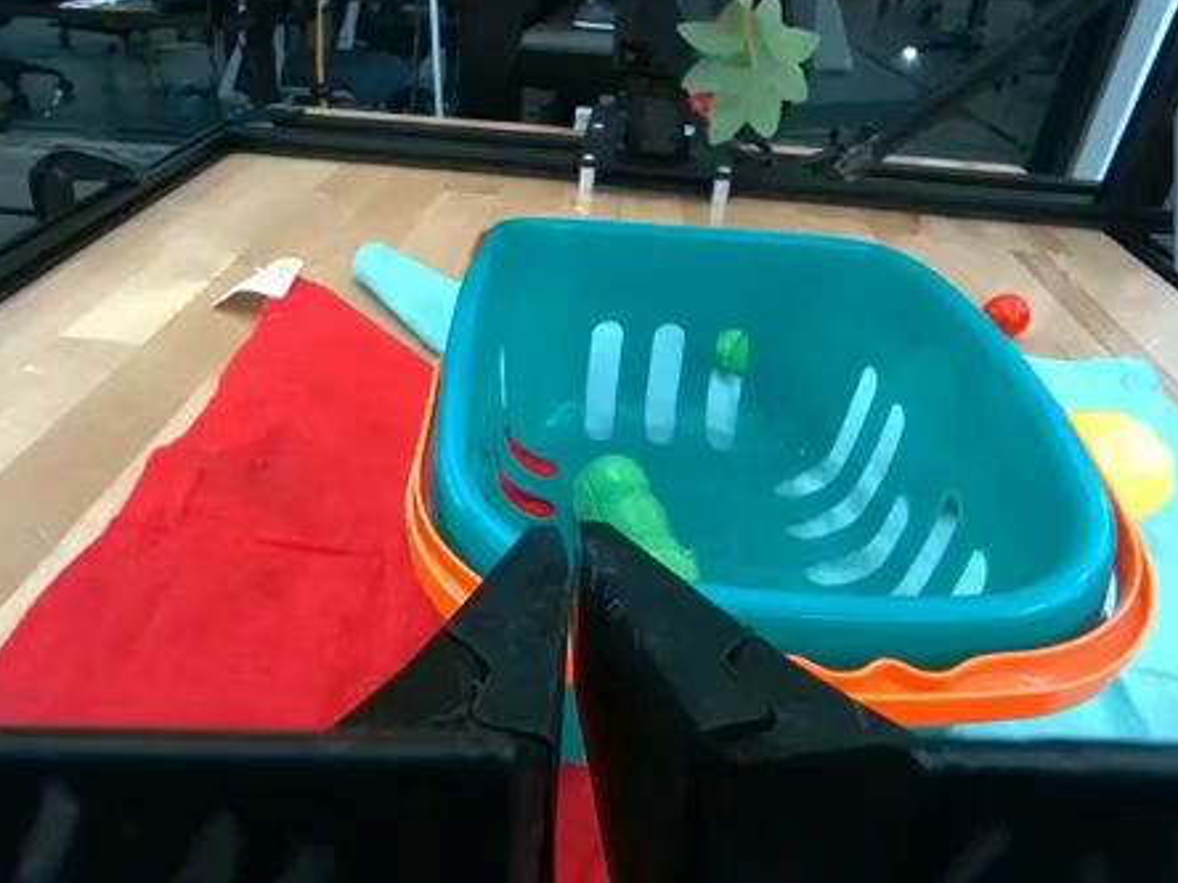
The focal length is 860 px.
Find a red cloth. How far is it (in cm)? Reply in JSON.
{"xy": [237, 613], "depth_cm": 27.6}
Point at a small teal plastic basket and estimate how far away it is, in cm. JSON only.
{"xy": [874, 483], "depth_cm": 31.2}
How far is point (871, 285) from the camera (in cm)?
31.9
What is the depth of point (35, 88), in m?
3.551
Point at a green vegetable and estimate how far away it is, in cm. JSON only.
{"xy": [616, 499], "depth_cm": 28.9}
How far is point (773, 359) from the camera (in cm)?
36.2
